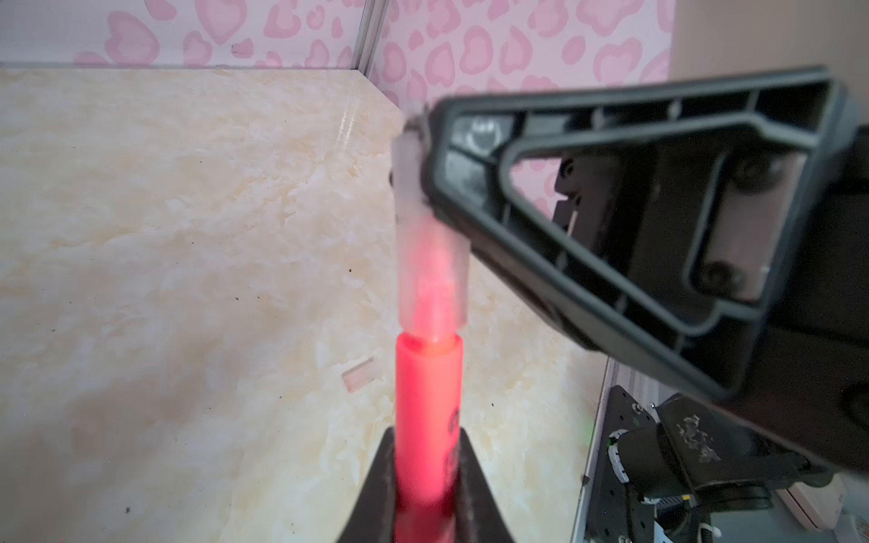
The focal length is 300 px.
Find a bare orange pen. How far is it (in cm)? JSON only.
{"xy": [417, 473], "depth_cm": 6.4}
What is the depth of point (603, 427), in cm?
38.1
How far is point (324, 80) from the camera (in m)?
0.573
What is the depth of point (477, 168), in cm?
5.4
